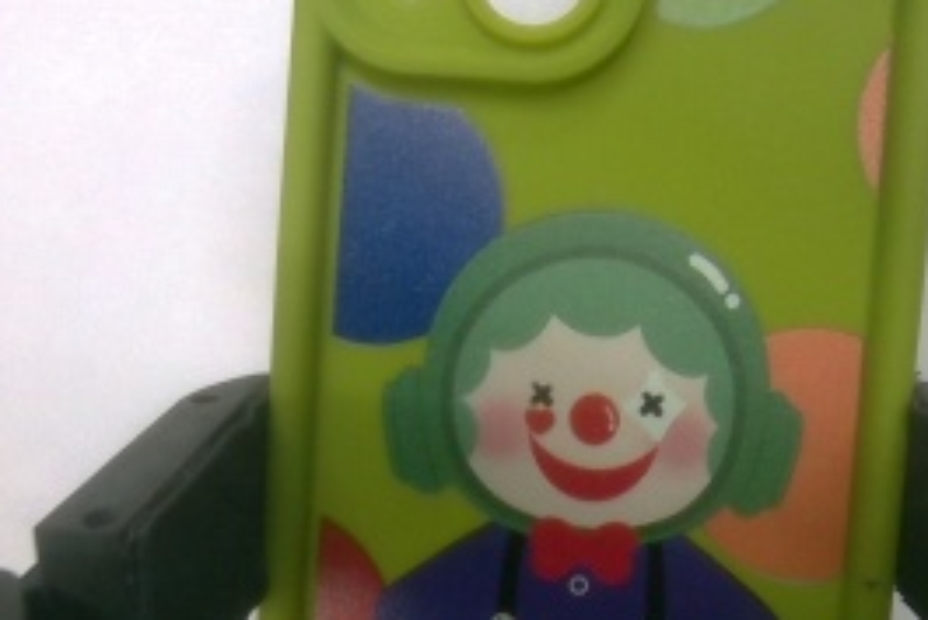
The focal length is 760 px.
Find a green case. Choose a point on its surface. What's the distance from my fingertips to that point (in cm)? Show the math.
Where the fingertips would meet: pixel (566, 405), depth ≈ 11.2 cm
Green case: pixel (607, 201), depth ≈ 8.0 cm
Ahead = object depth - fingertip depth = 8.0 - 11.2 = -3.2 cm
Right of the fingertips ≈ 0.2 cm
Down from the fingertips ≈ -2.3 cm
Total distance = √(ahead² + right² + down²) = √((-3.2)² + 0.2² + (-2.3)²) = 3.9 cm
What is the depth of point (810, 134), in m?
0.079
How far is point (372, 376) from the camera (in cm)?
8.3
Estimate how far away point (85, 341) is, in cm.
16.0
